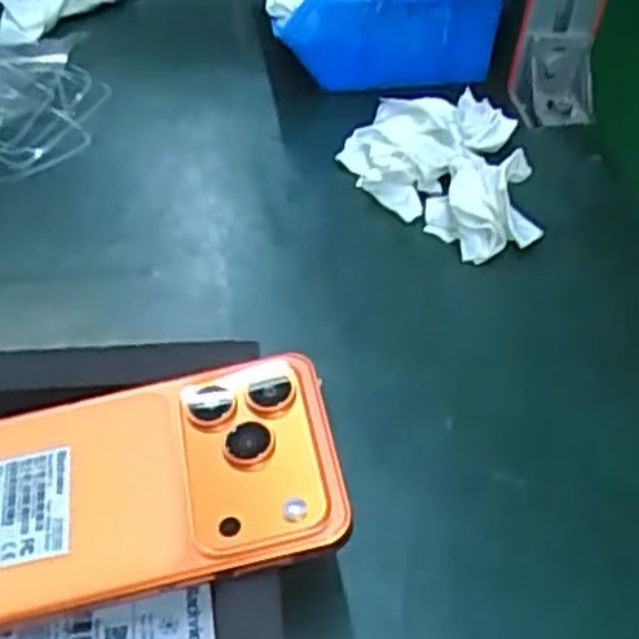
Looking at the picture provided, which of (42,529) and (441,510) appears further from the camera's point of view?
(441,510)

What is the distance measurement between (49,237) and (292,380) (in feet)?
0.583

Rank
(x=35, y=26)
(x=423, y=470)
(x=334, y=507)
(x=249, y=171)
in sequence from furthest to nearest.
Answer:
1. (x=35, y=26)
2. (x=249, y=171)
3. (x=423, y=470)
4. (x=334, y=507)

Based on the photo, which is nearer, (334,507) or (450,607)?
(334,507)

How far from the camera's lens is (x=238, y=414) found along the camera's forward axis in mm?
304

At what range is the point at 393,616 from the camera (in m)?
0.310

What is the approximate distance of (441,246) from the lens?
1.406ft

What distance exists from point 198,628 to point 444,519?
0.098 m

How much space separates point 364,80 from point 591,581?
316 millimetres

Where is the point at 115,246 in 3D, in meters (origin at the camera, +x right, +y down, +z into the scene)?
(-0.096, -0.035, 0.426)

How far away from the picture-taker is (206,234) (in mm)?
425

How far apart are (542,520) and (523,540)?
1.1 centimetres

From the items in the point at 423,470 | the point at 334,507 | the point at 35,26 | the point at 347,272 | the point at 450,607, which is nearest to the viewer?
the point at 334,507

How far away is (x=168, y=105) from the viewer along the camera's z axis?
1.658 feet

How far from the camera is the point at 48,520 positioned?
0.947 ft

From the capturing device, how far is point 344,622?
1.002ft

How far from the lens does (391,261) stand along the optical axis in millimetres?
424

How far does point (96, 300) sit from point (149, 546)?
161 millimetres

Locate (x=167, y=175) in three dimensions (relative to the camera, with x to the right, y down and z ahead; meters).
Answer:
(-0.078, -0.074, 0.459)

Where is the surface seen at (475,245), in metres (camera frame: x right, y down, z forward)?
(0.072, -0.034, 0.417)

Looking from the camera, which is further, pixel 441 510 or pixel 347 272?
pixel 347 272

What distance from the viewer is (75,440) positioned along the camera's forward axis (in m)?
0.309

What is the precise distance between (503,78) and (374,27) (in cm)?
8.9
